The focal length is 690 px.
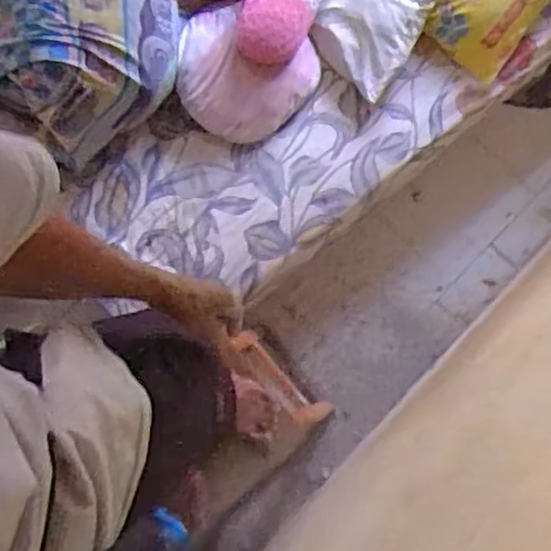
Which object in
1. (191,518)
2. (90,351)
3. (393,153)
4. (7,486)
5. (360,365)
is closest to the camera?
(7,486)

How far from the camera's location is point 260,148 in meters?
1.852

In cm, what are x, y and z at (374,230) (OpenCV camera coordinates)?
(30.5, -14.0, 207.0)

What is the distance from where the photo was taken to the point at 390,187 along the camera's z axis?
71.51 inches

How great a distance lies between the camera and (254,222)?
183.7 centimetres

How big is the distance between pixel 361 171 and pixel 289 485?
949 millimetres

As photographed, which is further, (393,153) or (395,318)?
(395,318)

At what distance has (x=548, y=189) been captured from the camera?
7.214ft

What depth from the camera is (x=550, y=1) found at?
1.741 metres

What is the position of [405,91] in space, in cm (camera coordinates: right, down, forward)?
(35.8, -50.5, 182.3)

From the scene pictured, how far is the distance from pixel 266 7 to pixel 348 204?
1.807 ft

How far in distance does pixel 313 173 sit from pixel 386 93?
0.304 meters

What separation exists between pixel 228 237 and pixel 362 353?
57.7 cm

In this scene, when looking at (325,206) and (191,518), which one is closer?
(191,518)

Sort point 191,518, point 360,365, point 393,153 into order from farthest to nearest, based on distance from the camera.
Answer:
point 360,365 > point 393,153 > point 191,518

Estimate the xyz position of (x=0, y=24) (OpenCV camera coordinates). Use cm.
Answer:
(-62.9, -58.0, 160.9)

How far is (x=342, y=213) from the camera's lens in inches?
71.38

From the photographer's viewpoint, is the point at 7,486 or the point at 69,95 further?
the point at 69,95

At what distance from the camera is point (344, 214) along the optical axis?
5.948 feet

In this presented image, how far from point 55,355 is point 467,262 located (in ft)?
5.692

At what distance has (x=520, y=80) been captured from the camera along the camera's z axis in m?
1.821

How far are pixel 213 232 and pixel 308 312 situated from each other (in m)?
0.506

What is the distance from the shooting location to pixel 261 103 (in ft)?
5.858
